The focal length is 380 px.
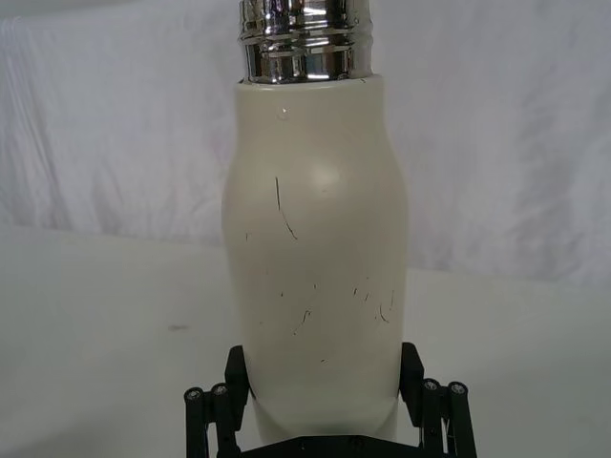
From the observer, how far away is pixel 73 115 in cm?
57.7

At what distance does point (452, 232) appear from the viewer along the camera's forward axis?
1.505 ft

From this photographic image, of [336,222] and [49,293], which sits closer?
[336,222]

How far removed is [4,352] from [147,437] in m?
0.191

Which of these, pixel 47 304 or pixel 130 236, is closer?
pixel 47 304

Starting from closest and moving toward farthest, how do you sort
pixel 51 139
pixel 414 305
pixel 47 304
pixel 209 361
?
1. pixel 209 361
2. pixel 414 305
3. pixel 47 304
4. pixel 51 139

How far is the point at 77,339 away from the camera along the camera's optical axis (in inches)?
13.71

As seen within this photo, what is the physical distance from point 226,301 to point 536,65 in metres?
0.394

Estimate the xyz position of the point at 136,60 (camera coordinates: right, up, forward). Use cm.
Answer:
(-23.8, 23.9, 50.9)

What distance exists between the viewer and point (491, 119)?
399 millimetres

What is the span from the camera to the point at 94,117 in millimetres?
566

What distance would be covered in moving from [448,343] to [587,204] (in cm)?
23.9

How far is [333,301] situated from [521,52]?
0.376 m

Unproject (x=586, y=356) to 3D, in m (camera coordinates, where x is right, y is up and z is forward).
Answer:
(0.221, -0.097, 0.298)

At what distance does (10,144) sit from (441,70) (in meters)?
0.692

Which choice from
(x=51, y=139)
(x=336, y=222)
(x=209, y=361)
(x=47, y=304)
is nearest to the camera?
(x=336, y=222)

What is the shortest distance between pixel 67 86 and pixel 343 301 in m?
0.627

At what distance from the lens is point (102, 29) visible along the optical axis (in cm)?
51.2

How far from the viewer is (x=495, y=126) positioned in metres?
0.400

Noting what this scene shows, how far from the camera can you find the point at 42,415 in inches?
10.56

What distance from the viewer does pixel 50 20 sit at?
541 millimetres

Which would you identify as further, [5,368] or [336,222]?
[5,368]

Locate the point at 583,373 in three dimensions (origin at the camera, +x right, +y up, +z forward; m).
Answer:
(0.207, -0.105, 0.282)
